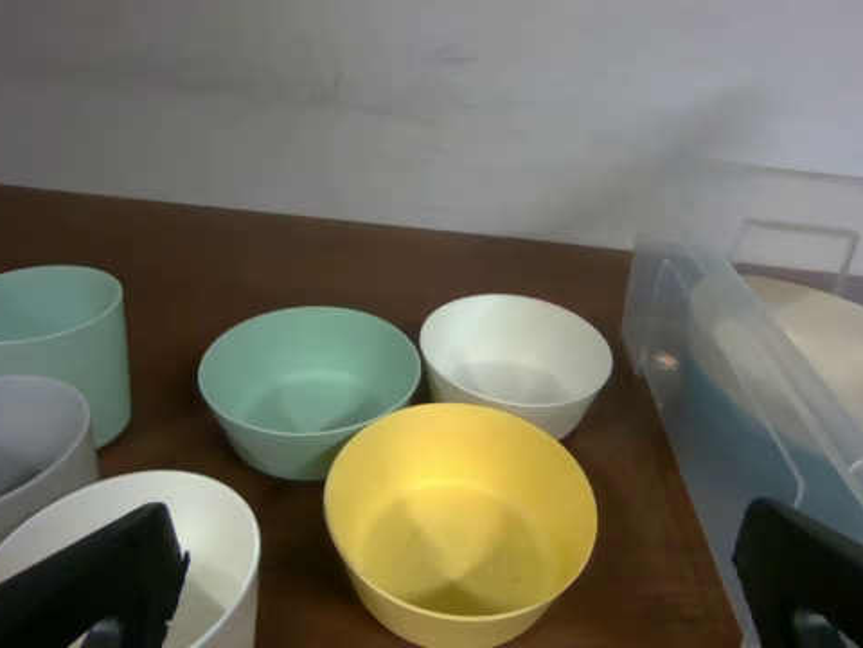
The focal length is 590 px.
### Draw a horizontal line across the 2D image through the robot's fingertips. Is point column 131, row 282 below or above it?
above

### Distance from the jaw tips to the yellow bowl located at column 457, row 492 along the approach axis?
approximately 16.7 centimeters

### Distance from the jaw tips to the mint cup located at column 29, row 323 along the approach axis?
approximately 20.9 centimeters

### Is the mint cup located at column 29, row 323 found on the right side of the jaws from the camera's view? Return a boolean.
false

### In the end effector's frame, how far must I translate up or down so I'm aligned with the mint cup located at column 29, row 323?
down 6.4 centimeters

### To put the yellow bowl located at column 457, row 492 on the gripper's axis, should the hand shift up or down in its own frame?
down

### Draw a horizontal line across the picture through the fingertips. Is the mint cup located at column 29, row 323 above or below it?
above

